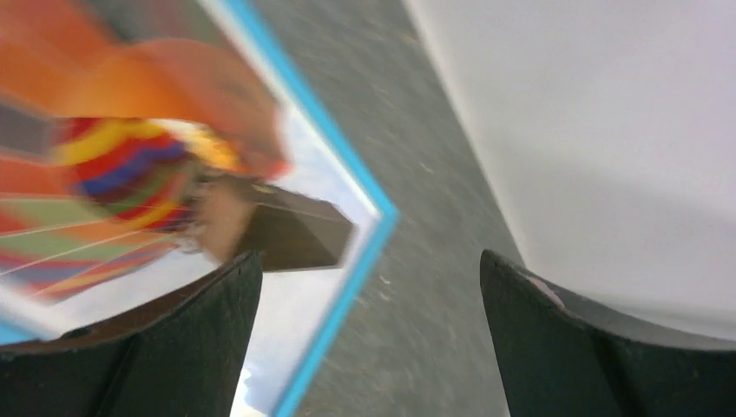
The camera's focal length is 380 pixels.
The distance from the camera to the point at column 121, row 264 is 30.0 centimetres.
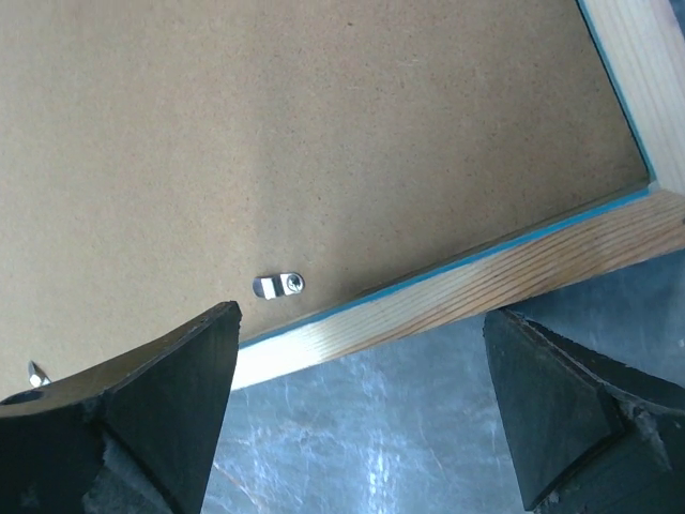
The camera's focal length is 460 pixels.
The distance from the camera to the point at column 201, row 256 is 18.7 centimetres.
